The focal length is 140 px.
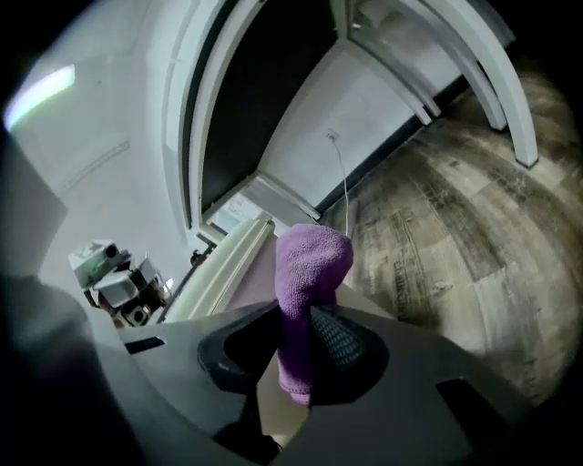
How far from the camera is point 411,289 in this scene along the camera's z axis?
272mm

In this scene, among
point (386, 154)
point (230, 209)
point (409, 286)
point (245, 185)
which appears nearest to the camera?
point (409, 286)

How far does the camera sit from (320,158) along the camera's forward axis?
943 millimetres

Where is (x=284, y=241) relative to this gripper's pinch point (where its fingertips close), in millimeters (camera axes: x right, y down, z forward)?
(-1, -47, 12)

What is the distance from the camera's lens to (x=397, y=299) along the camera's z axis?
0.950 feet

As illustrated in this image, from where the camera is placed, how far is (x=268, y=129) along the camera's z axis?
75.5 cm

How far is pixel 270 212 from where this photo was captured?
3.466 ft

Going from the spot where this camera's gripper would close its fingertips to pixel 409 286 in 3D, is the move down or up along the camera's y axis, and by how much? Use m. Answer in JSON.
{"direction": "down", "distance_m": 0.080}

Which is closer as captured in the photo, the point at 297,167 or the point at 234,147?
the point at 234,147

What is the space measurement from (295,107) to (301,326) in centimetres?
111.4

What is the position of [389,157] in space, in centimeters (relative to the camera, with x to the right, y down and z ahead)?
(63.4, -51.8, 73.7)

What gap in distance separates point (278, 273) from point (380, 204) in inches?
26.27

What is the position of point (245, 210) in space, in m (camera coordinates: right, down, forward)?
(-0.405, -0.201, 1.106)

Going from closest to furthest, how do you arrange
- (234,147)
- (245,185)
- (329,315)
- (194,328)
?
(194,328)
(329,315)
(234,147)
(245,185)

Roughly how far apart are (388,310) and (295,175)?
109.4 cm

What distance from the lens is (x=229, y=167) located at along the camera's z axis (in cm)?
67.2

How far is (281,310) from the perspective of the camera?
0.09 meters

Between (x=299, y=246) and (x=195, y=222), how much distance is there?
2.440 ft

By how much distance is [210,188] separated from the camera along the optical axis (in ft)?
2.12

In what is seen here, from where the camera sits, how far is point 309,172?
1.05m

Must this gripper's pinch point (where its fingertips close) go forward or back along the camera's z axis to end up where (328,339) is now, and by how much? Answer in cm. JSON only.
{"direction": "back", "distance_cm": 3.5}

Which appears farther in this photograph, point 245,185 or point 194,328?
point 245,185

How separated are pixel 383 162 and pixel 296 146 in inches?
24.69

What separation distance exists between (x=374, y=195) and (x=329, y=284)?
0.75 metres

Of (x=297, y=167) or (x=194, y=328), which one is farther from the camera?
(x=297, y=167)

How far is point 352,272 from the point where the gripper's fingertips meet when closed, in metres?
0.48

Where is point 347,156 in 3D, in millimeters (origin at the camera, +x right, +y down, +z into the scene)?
(379, -558, 864)
